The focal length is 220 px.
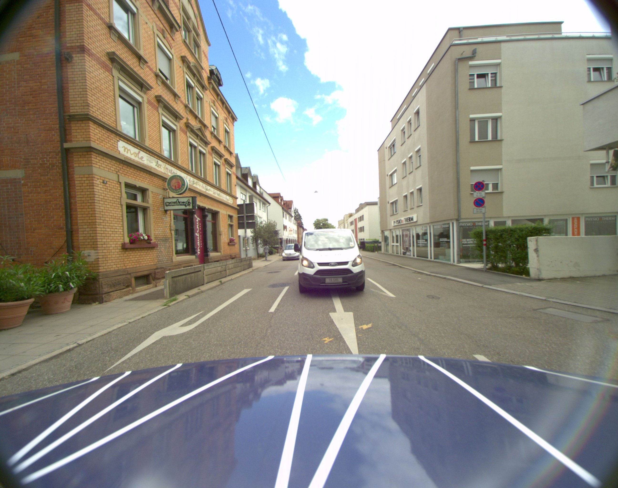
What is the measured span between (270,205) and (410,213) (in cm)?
2455

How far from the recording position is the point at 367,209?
4964 centimetres

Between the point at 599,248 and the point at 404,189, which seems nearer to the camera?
the point at 599,248

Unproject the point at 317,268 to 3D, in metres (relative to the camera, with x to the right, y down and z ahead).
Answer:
(0.19, 0.59, 5.78)

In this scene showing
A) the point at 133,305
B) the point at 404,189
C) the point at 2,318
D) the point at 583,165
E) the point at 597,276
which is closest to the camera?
the point at 2,318

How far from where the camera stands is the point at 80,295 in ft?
19.5

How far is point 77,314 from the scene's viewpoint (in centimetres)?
571

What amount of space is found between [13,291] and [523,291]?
12537 mm

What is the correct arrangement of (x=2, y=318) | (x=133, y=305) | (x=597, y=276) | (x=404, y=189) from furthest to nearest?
(x=404, y=189), (x=597, y=276), (x=133, y=305), (x=2, y=318)

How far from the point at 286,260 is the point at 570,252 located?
1829 cm

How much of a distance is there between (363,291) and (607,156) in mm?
8695

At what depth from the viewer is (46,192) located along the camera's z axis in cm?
597

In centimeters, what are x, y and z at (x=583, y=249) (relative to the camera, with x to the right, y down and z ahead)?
(863, 8, 685)

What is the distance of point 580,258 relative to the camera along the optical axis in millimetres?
6839

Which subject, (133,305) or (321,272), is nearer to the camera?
(321,272)

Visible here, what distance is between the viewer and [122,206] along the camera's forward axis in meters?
6.94

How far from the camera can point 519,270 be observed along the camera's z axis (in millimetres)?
7886

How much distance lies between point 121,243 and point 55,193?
1920 millimetres

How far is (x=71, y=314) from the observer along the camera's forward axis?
18.8 feet

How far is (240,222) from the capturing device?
1782 cm

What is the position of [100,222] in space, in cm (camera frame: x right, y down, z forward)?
(-598, -68, 620)

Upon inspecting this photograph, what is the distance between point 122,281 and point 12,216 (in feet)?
10.4

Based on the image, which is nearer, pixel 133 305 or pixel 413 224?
pixel 133 305
